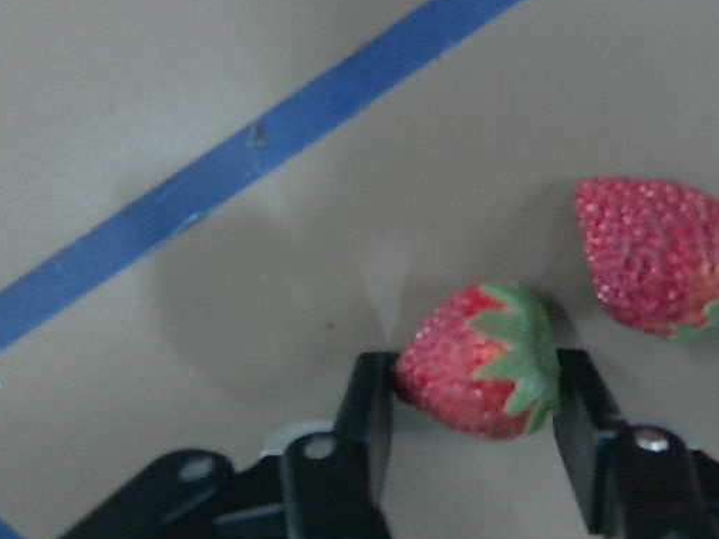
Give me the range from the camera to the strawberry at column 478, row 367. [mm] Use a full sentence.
The distance from the camera to the strawberry at column 478, row 367 is 129 millimeters.

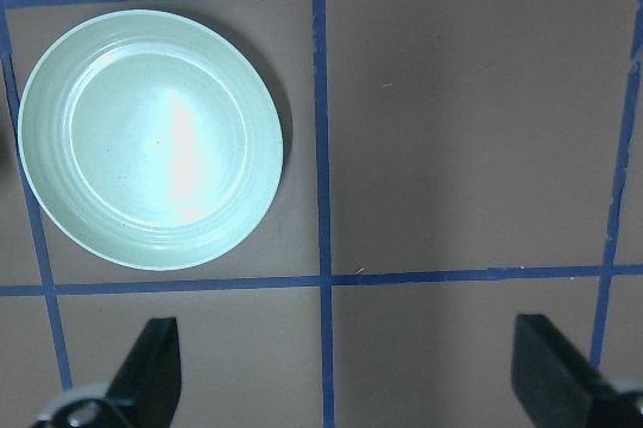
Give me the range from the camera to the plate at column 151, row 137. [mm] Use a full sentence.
The distance from the camera to the plate at column 151, row 137 is 434 millimeters.

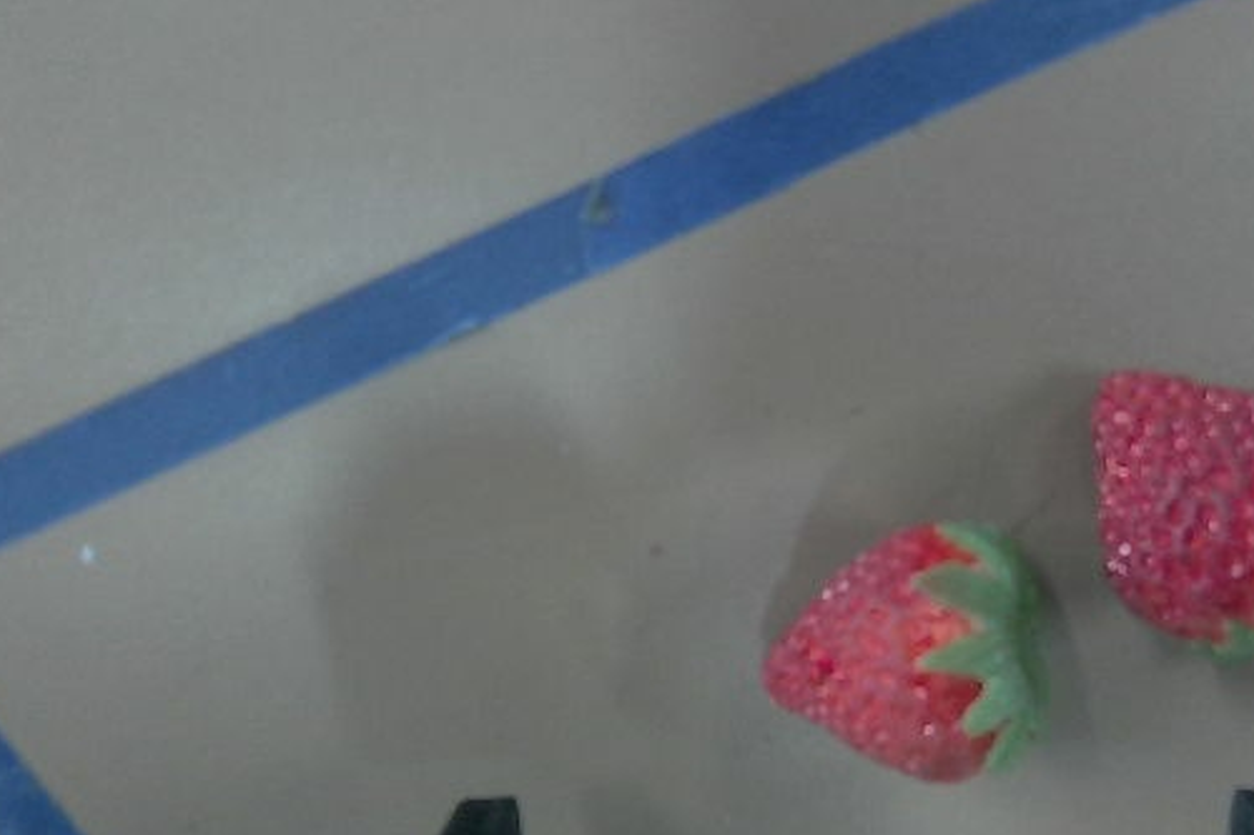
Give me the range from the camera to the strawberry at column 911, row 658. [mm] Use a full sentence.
The distance from the camera to the strawberry at column 911, row 658 is 135 millimeters.

